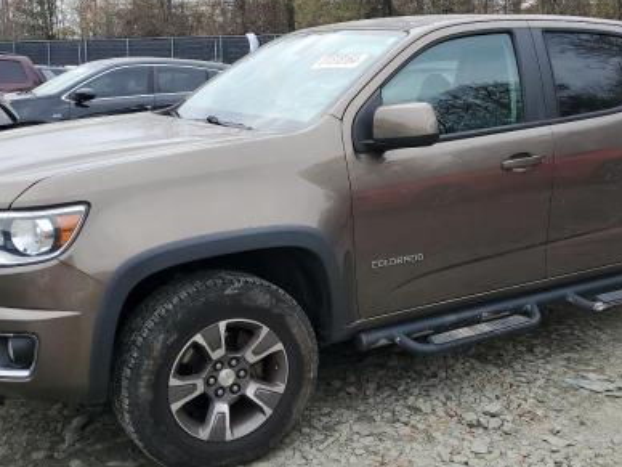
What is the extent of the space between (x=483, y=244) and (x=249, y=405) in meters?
1.32

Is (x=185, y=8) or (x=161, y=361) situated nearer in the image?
(x=161, y=361)

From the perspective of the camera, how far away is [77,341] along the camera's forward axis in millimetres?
2951

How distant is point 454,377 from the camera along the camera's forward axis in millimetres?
4132

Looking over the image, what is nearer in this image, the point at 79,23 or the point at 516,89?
the point at 516,89

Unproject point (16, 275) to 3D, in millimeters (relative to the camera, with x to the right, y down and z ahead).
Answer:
(-1020, 147, 2900)

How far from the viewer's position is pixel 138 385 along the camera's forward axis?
3.05 m

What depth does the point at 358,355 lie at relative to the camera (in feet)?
14.6

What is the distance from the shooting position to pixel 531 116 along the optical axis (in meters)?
3.91

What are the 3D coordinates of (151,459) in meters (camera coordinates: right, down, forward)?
(-0.65, 0.93, 3.33)

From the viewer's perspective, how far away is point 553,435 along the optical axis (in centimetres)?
353

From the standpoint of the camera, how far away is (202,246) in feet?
10.1

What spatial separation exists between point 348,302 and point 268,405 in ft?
1.81

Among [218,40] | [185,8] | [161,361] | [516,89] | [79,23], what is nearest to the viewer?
[161,361]

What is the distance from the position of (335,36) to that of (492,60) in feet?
2.64

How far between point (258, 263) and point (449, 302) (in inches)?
36.9

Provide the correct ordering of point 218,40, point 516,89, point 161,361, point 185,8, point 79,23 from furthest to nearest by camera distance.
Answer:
point 79,23, point 185,8, point 218,40, point 516,89, point 161,361

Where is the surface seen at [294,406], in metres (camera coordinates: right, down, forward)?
(-0.07, 0.73, 3.38)

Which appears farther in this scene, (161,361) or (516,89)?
(516,89)

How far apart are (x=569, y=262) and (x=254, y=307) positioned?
1.81 metres

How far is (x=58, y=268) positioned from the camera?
9.51ft

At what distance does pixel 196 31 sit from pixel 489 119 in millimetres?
36955

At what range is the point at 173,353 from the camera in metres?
3.08
